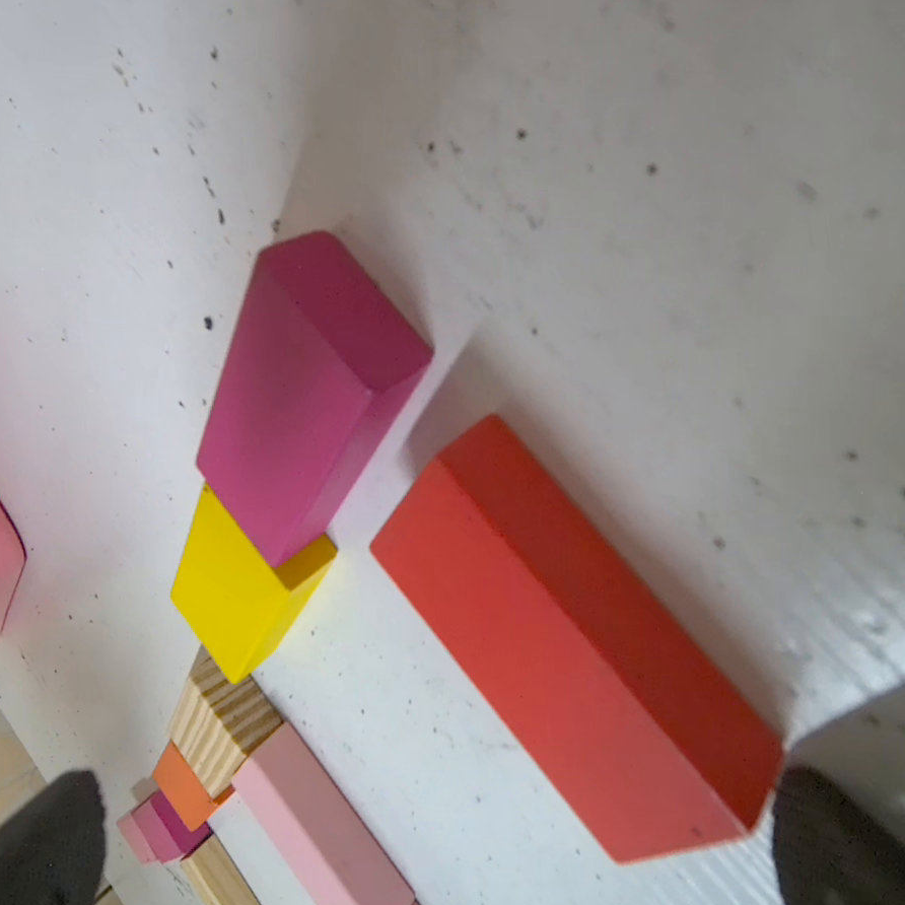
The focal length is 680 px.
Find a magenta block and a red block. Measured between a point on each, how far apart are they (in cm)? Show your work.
Magenta block: pixel (327, 363), depth: about 10.3 cm
Red block: pixel (657, 752), depth: about 9.1 cm
Offset across the image: about 6.7 cm
Depth offset = 10.3 - 9.1 = 1.2 cm
Straight-line distance = sqrt(offset across the image^2 + depth offset^2) = sqrt(6.7^2 + 1.2^2) = 6.8 cm
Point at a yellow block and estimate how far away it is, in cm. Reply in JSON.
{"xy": [238, 600], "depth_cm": 15.9}
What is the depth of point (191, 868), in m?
0.321
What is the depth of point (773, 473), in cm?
8.2
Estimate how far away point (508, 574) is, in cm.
9.7
